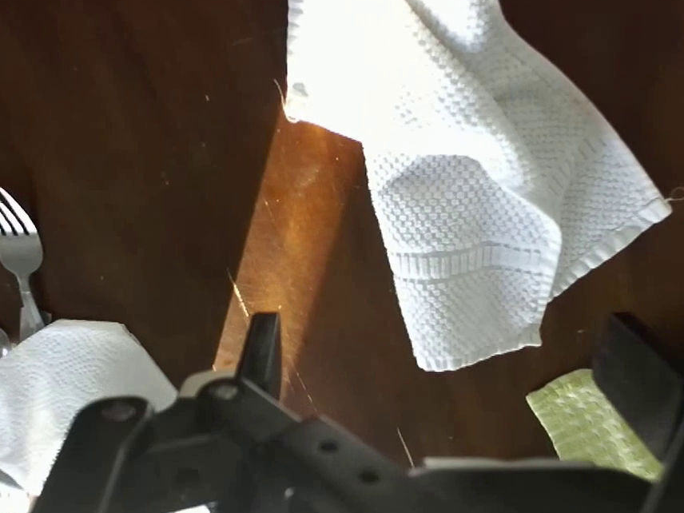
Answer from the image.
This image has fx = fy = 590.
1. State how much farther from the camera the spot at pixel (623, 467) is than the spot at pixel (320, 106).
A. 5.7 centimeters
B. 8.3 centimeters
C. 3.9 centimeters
A. 5.7 centimeters
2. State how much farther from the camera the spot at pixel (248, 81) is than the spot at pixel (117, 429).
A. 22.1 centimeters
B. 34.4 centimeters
A. 22.1 centimeters
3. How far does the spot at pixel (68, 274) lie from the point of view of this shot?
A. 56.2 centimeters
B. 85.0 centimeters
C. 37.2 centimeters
C. 37.2 centimeters
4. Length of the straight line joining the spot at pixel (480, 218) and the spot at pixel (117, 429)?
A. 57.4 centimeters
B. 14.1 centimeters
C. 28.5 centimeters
C. 28.5 centimeters
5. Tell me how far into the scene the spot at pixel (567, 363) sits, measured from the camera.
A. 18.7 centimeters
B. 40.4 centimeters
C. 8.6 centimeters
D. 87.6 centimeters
B. 40.4 centimeters
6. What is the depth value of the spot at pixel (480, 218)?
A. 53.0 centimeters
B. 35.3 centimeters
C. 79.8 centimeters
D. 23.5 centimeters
B. 35.3 centimeters
